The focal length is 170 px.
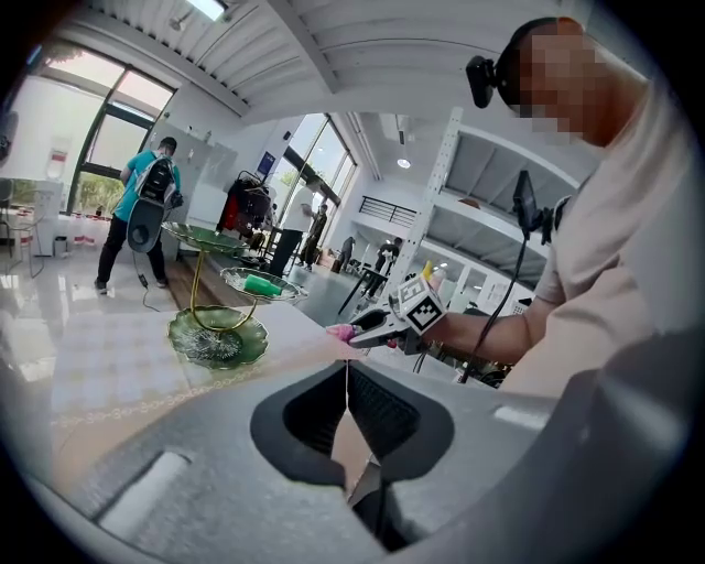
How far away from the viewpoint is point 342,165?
5255 millimetres

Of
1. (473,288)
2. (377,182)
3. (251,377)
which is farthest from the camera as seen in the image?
(377,182)

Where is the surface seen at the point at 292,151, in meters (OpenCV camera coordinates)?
(-1.400, -3.158, 3.414)

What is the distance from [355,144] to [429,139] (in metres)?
2.538

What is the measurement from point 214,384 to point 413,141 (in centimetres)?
623.7

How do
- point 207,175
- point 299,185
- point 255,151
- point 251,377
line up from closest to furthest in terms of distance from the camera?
point 251,377
point 207,175
point 255,151
point 299,185

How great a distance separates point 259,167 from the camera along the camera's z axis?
2.744m

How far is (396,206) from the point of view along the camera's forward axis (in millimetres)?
6186

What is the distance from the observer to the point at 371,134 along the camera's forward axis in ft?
14.663

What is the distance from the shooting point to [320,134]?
3.818 m

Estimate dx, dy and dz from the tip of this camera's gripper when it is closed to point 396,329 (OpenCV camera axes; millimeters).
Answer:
(78, 41, 185)

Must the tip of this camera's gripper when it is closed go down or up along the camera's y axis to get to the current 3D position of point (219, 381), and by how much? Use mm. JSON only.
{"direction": "down", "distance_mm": 160}

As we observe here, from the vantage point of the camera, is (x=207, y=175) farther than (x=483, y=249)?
Yes

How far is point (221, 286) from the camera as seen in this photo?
1701 mm

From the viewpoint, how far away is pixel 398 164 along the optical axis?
5.562 metres

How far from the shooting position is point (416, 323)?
0.279m

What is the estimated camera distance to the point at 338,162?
5.144 m

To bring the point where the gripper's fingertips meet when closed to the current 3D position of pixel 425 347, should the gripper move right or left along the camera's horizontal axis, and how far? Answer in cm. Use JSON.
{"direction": "right", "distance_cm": 16.1}

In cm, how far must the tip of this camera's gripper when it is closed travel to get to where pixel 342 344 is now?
56.3

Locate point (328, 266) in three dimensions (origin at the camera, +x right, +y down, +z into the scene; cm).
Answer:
(-72.1, -45.8, 583.3)

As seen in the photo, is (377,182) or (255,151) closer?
(255,151)

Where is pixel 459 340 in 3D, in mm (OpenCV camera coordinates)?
(227, 128, 294)

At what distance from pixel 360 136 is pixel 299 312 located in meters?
6.079

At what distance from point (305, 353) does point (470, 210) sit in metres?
0.770

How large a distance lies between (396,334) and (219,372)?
384 mm

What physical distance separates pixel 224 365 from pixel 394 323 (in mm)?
388

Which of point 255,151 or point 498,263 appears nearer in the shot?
point 498,263
